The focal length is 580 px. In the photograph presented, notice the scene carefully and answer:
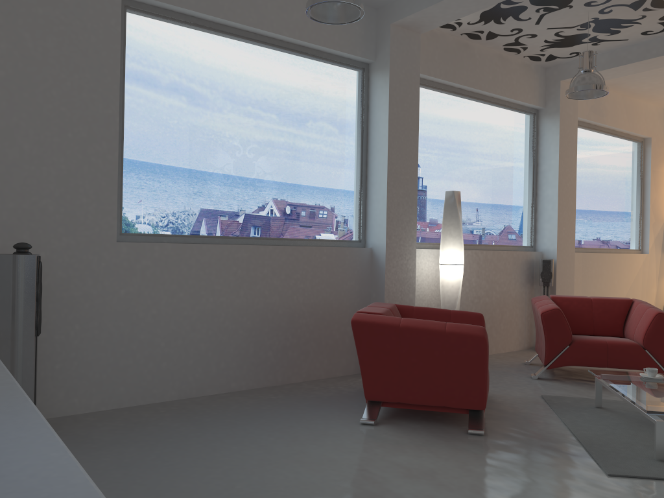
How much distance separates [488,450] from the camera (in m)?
3.42

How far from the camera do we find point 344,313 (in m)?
5.36

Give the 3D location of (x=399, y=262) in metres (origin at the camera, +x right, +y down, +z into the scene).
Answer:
(0.64, 0.13, 5.49)

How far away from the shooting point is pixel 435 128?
6.23 m

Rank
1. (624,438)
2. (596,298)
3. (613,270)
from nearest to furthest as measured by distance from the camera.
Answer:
(624,438)
(596,298)
(613,270)

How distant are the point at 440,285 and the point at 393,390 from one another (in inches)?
75.7

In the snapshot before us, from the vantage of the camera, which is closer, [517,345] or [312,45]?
[312,45]

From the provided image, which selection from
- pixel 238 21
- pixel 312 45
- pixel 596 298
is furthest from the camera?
pixel 596 298

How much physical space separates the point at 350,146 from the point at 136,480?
3.61 meters

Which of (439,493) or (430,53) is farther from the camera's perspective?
(430,53)

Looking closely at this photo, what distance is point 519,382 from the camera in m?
5.25

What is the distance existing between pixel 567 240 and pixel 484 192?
1.36 metres

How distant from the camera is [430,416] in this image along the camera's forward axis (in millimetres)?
4108

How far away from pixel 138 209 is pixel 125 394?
137 cm

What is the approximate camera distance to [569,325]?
5.87m

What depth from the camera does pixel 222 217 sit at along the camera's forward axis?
4755 mm

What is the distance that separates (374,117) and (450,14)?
3.70 feet

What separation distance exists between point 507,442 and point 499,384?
160cm

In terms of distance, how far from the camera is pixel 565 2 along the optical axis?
531 cm

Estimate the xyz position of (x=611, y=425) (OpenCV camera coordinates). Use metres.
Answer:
(1.92, 1.21, 3.96)

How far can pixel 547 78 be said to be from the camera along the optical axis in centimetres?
719

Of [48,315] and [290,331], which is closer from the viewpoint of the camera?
[48,315]

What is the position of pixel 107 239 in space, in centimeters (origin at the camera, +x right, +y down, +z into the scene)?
(-159, -7, 409)
